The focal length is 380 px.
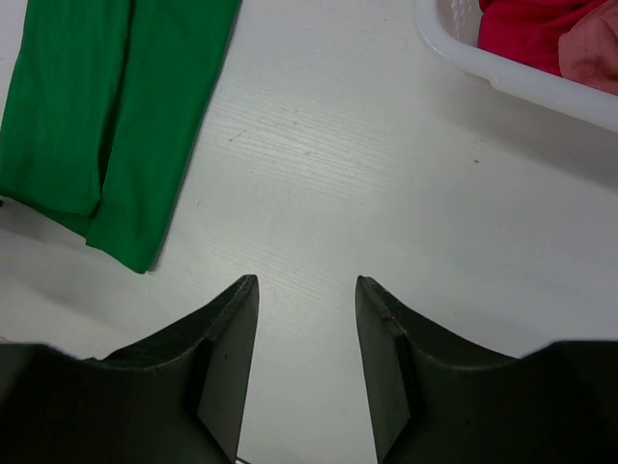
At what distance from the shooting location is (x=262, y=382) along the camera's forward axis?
35.8 cm

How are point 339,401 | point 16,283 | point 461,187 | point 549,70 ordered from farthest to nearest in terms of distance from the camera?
1. point 16,283
2. point 339,401
3. point 461,187
4. point 549,70

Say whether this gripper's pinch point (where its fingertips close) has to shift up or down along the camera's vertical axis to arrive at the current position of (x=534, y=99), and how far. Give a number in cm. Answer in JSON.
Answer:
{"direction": "up", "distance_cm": 9.9}

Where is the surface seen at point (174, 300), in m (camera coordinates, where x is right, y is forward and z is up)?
(-0.130, 0.375, -0.069)

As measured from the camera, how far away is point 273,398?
0.36 metres

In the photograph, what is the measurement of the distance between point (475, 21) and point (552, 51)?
0.213 feet

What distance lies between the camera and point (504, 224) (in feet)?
1.00

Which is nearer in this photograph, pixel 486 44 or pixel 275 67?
pixel 486 44

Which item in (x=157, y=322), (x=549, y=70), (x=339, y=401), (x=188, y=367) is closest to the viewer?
(x=188, y=367)

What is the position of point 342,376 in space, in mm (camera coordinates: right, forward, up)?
(33, 340, -131)

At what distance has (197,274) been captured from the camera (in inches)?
14.49

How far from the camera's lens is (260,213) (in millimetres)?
352

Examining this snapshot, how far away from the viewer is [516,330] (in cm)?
30.8

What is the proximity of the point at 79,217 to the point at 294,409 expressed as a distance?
0.29m

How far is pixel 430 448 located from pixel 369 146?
286 millimetres

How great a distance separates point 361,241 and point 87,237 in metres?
0.28

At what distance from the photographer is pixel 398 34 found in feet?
1.05

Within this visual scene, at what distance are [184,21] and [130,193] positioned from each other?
0.568ft

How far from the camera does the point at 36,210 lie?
0.40m

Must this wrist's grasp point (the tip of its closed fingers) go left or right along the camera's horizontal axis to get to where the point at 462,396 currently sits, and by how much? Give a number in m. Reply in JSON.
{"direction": "right", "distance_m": 0.020}

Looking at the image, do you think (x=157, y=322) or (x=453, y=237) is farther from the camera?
(x=157, y=322)

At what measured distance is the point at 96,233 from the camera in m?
0.39

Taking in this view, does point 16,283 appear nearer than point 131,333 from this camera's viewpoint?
No

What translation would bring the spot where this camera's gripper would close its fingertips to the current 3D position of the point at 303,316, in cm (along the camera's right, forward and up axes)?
(-0.2, 19.7, -5.7)

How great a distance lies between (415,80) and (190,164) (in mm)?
218

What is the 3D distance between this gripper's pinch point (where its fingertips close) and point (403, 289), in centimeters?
19.8

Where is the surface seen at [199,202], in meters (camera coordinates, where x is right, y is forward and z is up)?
(-0.102, 0.365, 0.027)
